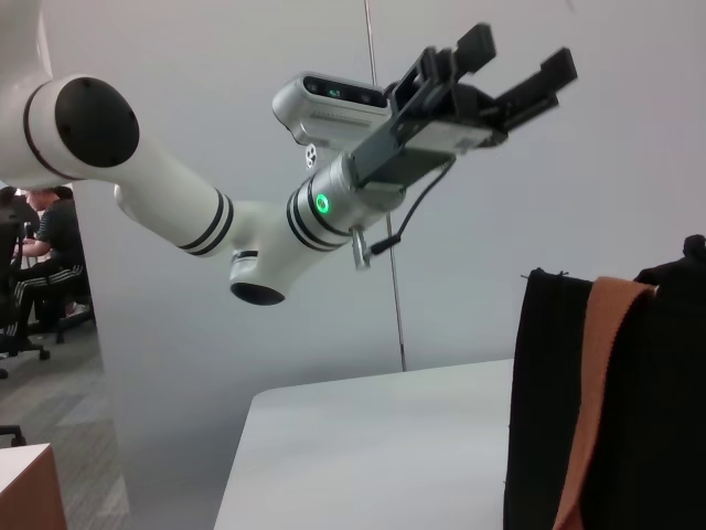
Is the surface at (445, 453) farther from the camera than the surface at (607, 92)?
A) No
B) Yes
A) No
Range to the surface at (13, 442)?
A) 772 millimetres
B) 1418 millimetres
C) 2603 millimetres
C) 2603 millimetres
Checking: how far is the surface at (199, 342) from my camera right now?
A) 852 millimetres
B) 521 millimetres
A) 852 millimetres
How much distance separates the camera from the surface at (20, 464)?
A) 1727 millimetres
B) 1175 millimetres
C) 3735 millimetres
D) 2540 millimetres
B) 1175 millimetres
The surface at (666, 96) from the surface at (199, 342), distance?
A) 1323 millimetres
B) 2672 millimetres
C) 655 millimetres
C) 655 millimetres
